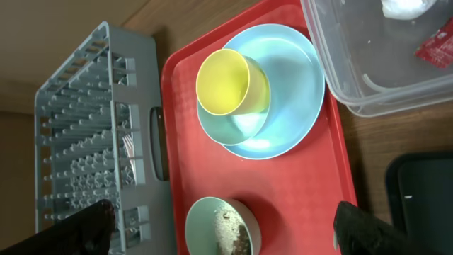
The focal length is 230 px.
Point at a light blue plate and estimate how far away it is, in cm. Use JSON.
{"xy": [270, 42], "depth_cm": 32.0}
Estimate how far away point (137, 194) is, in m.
0.40
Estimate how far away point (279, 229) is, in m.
0.31
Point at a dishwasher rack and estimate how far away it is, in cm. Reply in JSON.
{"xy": [100, 162], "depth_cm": 56.1}
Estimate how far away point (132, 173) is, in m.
0.42
